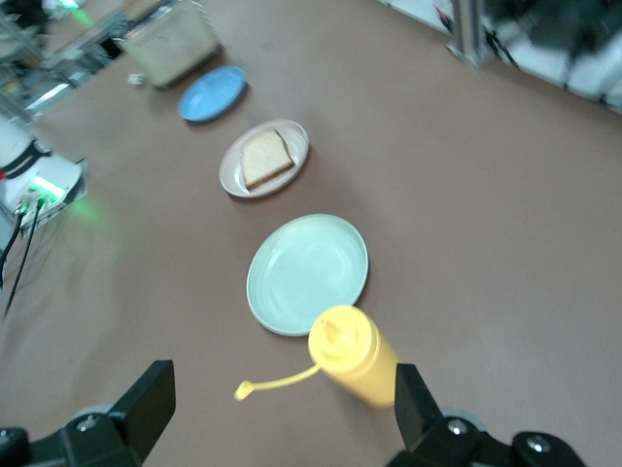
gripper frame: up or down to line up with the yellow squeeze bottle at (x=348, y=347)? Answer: Down
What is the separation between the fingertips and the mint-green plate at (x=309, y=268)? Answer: 42 cm
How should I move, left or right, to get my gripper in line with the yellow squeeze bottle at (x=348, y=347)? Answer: Right
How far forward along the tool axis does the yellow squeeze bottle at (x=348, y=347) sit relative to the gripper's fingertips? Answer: 15 cm
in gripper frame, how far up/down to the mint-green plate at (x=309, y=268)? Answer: 4 cm down
